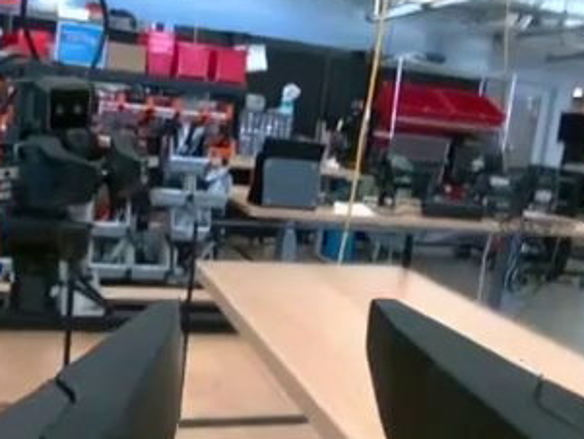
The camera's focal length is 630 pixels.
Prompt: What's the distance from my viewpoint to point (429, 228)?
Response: 2.62 metres

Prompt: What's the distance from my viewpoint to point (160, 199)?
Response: 2.41 metres

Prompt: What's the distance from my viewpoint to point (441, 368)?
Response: 0.08 metres

